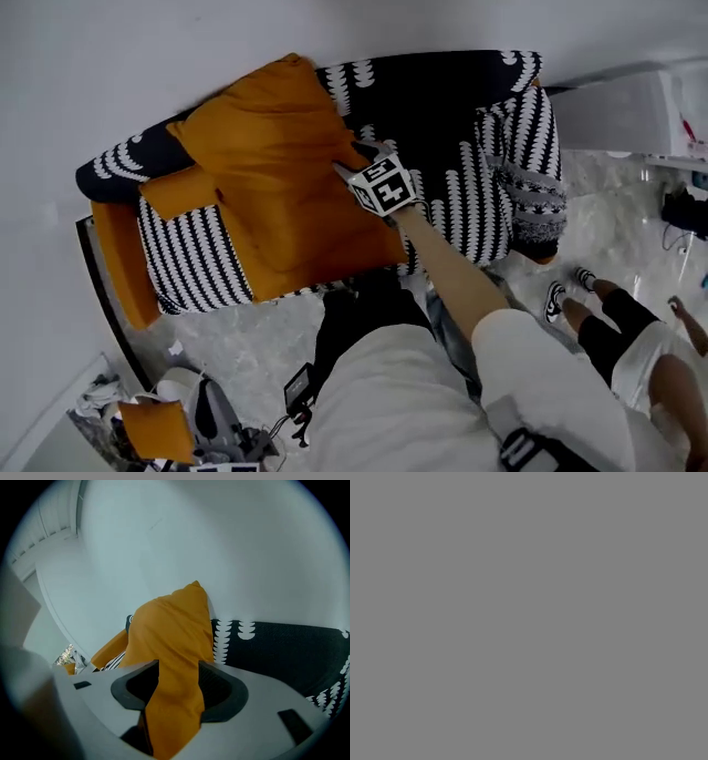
<question>For this image, determine the depth of point x=239, y=618. [centimeters] Tell me briefly.</question>
<answer>Somewhere near 22.3 centimetres.</answer>
<question>Compute the depth of point x=111, y=612 in camera coordinates. [centimeters] Answer in a sentence.</question>
<answer>Point x=111, y=612 sits about 115.7 centimetres away.</answer>
<question>Compare point x=143, y=590 with point x=120, y=581: which one is closer to the camera? Tell me briefly.</question>
<answer>point x=143, y=590</answer>
<question>What's nearer the camera in this picture, point x=248, y=592 or point x=220, y=639? Answer in a sentence.</question>
<answer>It looks like point x=248, y=592 is nearer.</answer>
<question>So how far away from us is point x=226, y=593 in this picture, in centimeters? Answer in a sentence.</question>
<answer>It's 21.0 centimetres away.</answer>
